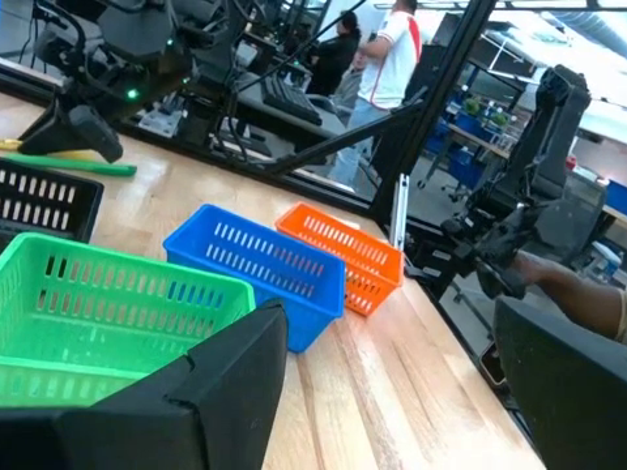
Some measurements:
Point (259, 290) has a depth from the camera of 33.5 centimeters.
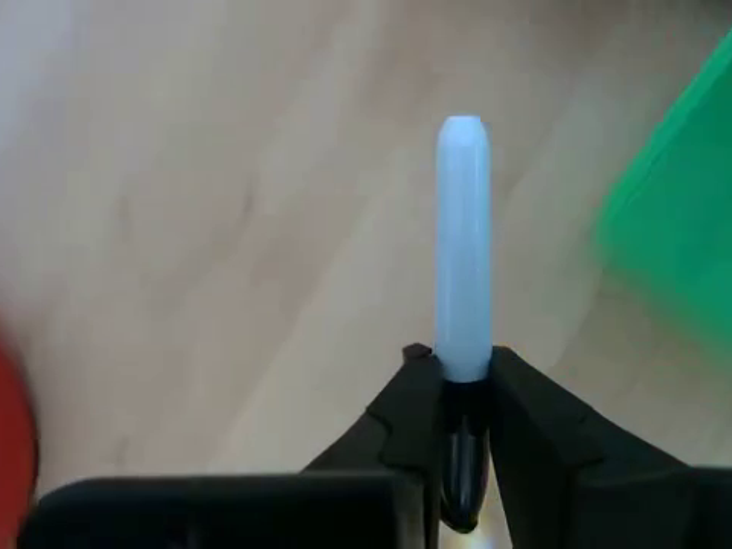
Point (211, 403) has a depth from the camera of 19.9 centimeters.
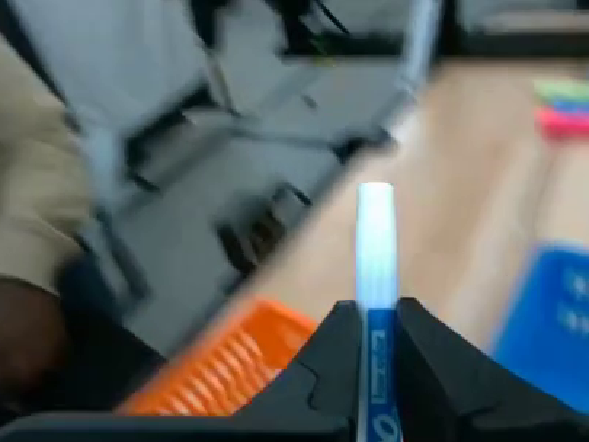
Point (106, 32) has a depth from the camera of 213.1 centimeters.
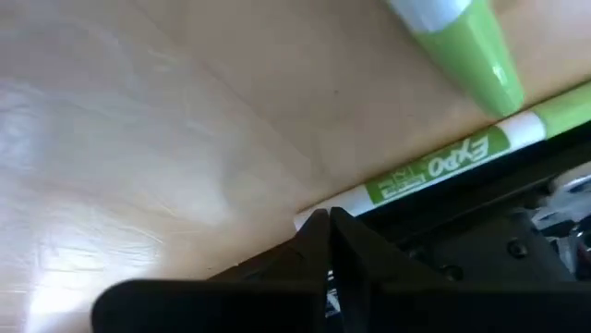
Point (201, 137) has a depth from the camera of 9.2 centimeters.
